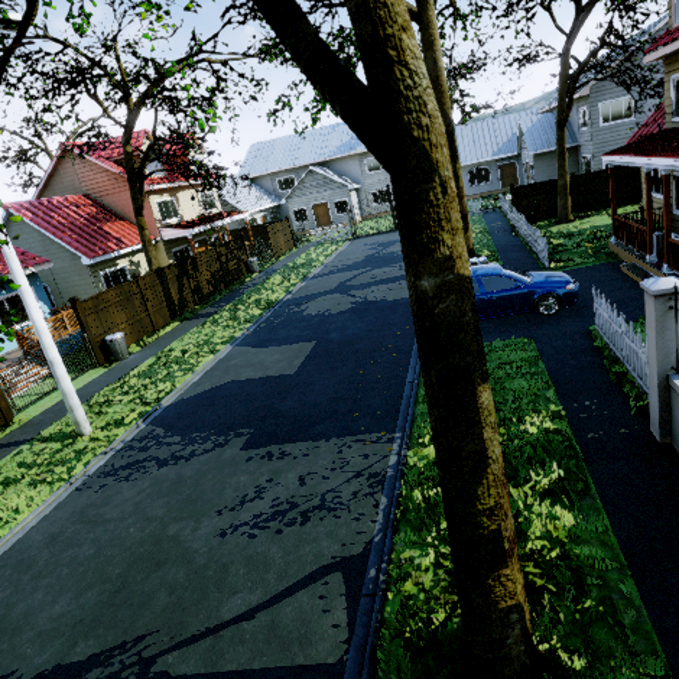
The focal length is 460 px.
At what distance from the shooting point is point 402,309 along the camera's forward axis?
16.1m

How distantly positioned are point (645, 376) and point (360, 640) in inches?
244

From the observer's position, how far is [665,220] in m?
11.6

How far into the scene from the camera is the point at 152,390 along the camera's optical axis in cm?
1398

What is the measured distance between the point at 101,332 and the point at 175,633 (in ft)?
45.2

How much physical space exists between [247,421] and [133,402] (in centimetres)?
456

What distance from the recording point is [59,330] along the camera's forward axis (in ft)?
68.8

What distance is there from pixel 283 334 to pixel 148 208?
15716 millimetres

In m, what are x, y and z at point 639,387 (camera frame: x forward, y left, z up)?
(8.27, -5.50, -0.86)

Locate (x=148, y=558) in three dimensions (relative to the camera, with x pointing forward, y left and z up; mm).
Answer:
(7527, 2893, -3292)

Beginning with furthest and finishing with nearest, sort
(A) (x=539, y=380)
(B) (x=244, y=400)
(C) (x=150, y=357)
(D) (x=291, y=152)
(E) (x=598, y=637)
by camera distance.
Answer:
(D) (x=291, y=152)
(C) (x=150, y=357)
(B) (x=244, y=400)
(A) (x=539, y=380)
(E) (x=598, y=637)

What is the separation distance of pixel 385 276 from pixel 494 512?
1800cm

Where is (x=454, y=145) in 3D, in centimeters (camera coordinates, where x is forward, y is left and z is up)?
(1768, -461, 781)

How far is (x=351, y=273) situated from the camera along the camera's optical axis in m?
23.5

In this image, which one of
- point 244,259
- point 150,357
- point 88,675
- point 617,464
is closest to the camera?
point 88,675

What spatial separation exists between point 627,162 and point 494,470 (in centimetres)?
1351

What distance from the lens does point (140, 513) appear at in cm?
866

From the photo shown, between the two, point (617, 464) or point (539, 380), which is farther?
point (539, 380)

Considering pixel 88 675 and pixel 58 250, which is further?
pixel 58 250

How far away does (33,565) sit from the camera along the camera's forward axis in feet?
26.5

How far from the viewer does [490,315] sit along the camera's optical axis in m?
12.7

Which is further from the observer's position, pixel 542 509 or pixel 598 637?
pixel 542 509

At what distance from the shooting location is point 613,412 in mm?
7811
